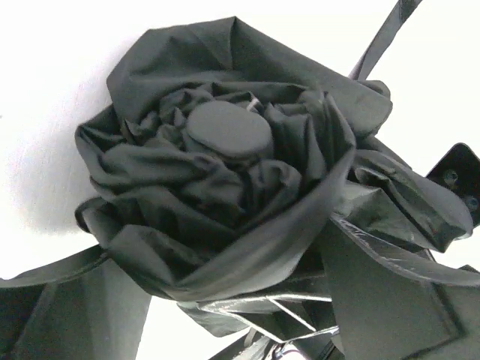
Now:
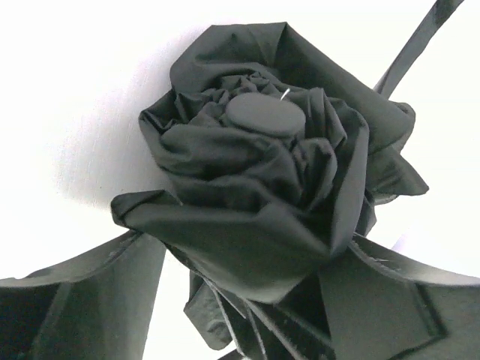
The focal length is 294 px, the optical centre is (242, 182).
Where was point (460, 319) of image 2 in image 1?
on the gripper
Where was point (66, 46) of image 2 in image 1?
out of view
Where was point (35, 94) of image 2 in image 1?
out of view
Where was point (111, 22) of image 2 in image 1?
out of view
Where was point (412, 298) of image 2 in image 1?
on the gripper
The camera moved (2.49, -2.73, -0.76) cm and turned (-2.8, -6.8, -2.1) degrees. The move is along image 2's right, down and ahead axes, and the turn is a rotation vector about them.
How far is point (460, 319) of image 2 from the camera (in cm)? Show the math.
Match in image 1: it moves with the camera, so can't triangulate
Estimated depth ~ 5.1 cm
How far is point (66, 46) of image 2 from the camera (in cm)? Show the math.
Match in image 1: out of view, so can't triangulate
Estimated depth ~ 8.4 cm
